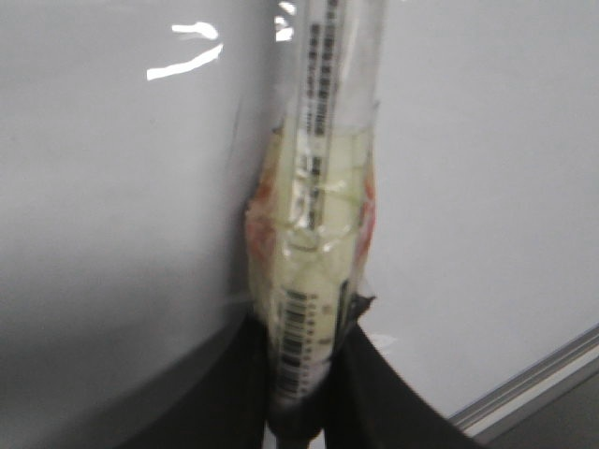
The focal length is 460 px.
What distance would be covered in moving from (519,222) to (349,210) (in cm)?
8.6

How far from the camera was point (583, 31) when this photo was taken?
12.6cm

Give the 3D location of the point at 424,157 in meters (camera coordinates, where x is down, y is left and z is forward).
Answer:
(-0.013, -0.033, 0.121)

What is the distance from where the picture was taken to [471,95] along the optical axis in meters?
0.120

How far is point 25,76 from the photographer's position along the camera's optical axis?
0.083 metres

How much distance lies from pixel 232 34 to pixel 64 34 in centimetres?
3.1

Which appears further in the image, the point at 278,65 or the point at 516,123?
the point at 516,123

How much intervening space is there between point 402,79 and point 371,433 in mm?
79

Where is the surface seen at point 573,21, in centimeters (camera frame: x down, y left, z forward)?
(-4.9, -7.2, 12.4)

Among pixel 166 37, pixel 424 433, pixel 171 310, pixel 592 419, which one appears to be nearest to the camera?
pixel 424 433

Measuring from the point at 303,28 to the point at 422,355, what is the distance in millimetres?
112

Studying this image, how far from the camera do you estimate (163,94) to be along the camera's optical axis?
9.2 cm

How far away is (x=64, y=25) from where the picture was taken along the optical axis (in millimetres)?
83

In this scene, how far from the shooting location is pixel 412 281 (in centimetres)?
13.5

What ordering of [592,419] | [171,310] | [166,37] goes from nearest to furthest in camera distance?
1. [166,37]
2. [171,310]
3. [592,419]

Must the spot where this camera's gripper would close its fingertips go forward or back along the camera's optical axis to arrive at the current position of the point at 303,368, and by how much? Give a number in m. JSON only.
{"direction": "back", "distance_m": 0.029}

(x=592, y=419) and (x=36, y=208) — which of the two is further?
(x=592, y=419)

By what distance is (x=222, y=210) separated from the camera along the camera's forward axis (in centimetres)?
10.5

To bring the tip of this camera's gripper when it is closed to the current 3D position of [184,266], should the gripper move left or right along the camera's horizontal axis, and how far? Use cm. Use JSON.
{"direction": "left", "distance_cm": 2.6}

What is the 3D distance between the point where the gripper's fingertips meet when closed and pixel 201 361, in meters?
0.025

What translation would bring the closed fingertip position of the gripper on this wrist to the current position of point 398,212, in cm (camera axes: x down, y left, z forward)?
(-3.1, -2.7, 0.8)

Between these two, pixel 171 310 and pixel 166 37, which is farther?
pixel 171 310

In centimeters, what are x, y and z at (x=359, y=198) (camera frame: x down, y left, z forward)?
(-0.1, -1.1, 8.2)

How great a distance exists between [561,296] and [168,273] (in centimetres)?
13.7

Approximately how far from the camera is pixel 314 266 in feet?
0.267

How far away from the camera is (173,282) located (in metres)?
0.107
